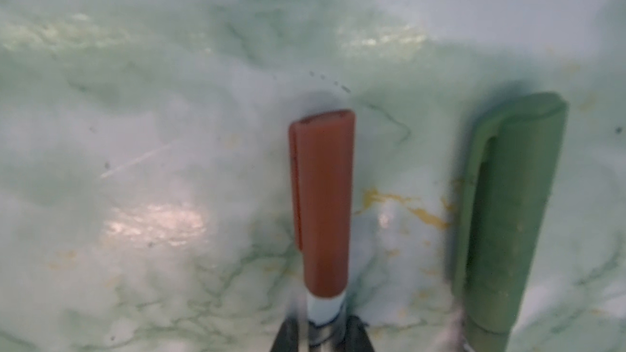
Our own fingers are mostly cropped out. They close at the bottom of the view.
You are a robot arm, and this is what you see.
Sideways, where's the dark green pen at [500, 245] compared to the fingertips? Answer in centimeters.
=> In the left-right direction, the dark green pen at [500, 245] is displaced from the claw by 4.6 cm right.
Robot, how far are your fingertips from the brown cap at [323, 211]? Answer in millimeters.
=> The Euclidean distance from the gripper fingertips to the brown cap at [323, 211] is 47 mm.
